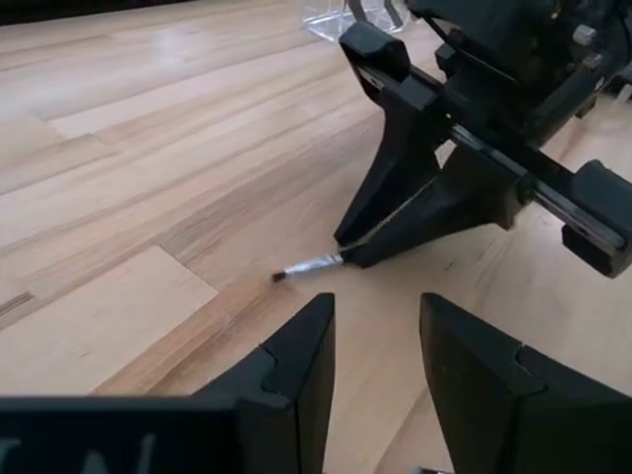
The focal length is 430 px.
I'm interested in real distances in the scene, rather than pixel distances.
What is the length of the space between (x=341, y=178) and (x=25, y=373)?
7.54 inches

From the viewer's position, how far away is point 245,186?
254mm

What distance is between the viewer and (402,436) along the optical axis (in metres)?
0.163

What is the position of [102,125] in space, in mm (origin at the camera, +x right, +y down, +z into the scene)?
(-132, -69, 270)

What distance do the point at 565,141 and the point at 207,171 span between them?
0.333 meters

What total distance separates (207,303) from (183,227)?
50 mm

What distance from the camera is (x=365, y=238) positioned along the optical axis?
0.229 meters

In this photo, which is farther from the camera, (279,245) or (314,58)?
(314,58)

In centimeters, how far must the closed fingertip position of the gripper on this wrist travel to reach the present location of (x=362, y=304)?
9.9

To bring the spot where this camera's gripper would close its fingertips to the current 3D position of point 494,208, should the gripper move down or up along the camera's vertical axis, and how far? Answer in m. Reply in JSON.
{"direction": "up", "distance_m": 0.033}

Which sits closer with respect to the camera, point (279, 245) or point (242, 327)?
point (242, 327)

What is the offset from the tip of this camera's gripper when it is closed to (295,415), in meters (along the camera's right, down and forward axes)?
(-0.019, 0.005, -0.049)

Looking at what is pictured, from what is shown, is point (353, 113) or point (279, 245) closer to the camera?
point (279, 245)

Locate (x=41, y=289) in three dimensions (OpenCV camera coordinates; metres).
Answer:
(-0.114, 0.022, 0.182)

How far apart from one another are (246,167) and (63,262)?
4.49 inches

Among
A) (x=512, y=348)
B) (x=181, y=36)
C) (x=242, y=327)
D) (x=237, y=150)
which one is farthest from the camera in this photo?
(x=181, y=36)

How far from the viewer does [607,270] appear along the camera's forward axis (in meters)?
0.172

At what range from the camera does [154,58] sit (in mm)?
349

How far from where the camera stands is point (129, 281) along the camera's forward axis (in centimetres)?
19.2

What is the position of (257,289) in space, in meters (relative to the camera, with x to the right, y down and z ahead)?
(-0.027, 0.024, 0.202)

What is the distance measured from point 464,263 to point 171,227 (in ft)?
0.526

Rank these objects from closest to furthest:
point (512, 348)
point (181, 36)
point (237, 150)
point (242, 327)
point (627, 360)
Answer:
point (512, 348) → point (242, 327) → point (627, 360) → point (237, 150) → point (181, 36)

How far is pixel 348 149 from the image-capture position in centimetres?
30.5

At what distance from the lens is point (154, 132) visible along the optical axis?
0.905ft

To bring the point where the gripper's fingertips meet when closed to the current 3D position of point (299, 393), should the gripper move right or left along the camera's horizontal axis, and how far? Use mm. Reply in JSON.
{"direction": "left", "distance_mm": 19}

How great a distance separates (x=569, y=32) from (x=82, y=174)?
0.797 feet

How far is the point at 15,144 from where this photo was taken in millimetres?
243
